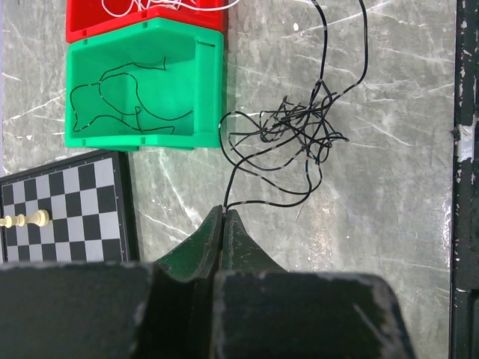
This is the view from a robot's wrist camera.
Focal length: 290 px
<question>Can you estimate how wide the green bin actually is in m?</question>
<answer>0.121</answer>
<question>What depth does the camera see the tabletop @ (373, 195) at in m?</question>
<answer>0.265</answer>
